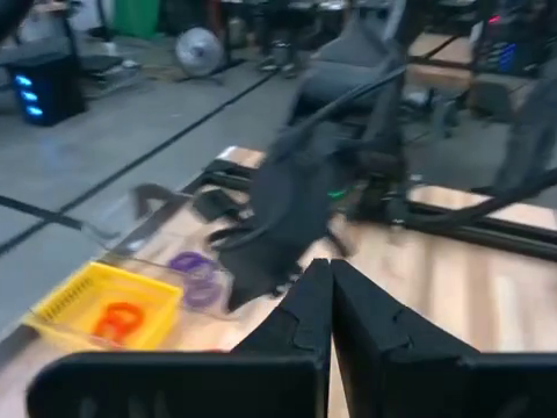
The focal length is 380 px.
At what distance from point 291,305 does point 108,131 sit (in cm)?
355.8

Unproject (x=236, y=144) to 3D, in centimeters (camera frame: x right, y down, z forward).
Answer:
(-33.7, -51.8, 305.7)

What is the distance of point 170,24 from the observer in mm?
4801

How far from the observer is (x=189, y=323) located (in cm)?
52.4

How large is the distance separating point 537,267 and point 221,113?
3341 millimetres

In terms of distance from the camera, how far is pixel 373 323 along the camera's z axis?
0.067m

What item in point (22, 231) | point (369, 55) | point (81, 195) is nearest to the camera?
point (369, 55)

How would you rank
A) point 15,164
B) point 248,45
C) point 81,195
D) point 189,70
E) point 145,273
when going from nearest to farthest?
point 145,273, point 81,195, point 15,164, point 189,70, point 248,45

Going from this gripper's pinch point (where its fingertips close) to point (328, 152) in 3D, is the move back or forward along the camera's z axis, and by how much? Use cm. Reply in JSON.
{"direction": "forward", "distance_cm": 15.8}

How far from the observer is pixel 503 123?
3.300 meters

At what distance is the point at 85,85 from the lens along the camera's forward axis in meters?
4.067

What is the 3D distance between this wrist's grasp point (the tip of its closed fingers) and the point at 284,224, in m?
0.152

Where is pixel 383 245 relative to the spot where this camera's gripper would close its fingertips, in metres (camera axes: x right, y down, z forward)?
(0.173, 0.046, 0.558)

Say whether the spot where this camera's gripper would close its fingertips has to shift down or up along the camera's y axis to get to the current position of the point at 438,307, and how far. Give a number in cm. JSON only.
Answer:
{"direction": "down", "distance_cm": 12.7}

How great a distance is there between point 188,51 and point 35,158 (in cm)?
200.8

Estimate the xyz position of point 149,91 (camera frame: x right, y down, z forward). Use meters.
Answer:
(-1.397, -1.275, 4.142)

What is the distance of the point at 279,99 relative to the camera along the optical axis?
3974 millimetres

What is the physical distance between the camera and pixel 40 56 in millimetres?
3248

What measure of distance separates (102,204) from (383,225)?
2077 mm

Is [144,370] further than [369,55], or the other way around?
[369,55]

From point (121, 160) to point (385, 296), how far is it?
3003mm

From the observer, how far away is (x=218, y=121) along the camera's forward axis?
136.54 inches

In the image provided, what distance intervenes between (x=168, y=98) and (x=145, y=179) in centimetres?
169.2

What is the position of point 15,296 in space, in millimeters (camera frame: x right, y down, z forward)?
(-1182, 395, 1733)

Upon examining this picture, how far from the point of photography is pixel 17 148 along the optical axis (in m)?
2.981

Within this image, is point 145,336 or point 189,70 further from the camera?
point 189,70

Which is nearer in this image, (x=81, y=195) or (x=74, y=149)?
(x=81, y=195)
